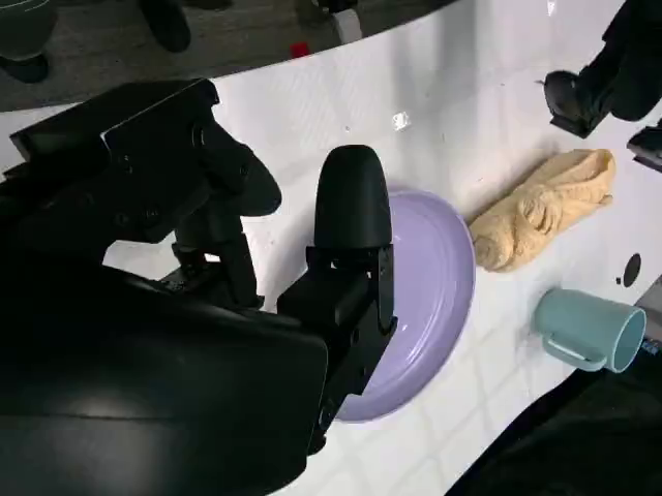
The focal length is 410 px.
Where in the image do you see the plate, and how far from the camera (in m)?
(424, 300), 0.405 m

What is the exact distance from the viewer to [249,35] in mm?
952

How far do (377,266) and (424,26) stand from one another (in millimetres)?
308

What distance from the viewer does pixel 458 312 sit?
412 mm

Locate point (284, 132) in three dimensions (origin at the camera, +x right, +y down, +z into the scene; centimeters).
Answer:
(-3.3, -8.5, 28.8)

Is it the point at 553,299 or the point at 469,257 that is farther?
the point at 553,299

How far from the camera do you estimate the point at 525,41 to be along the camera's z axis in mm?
405

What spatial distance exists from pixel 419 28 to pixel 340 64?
0.287 feet

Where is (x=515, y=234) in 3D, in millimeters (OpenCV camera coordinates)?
(181, -18, 397)

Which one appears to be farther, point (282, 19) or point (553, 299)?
point (282, 19)

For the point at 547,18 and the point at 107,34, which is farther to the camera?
the point at 107,34

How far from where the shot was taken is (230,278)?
0.423 feet

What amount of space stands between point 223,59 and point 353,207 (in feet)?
3.182

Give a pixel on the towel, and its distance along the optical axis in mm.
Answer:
(540, 210), 393 mm

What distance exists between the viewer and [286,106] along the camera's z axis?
0.285m

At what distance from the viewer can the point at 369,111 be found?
12.79 inches

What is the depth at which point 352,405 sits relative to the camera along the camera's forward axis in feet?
1.219

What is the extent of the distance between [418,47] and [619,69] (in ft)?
0.491

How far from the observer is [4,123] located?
0.680 feet
